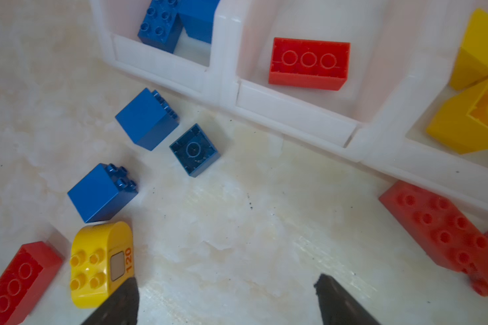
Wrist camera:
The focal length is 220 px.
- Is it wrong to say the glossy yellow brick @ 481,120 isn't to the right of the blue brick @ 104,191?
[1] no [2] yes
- [2] yes
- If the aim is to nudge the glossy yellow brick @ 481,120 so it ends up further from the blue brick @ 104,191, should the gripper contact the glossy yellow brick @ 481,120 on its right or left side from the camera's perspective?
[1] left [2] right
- [1] left
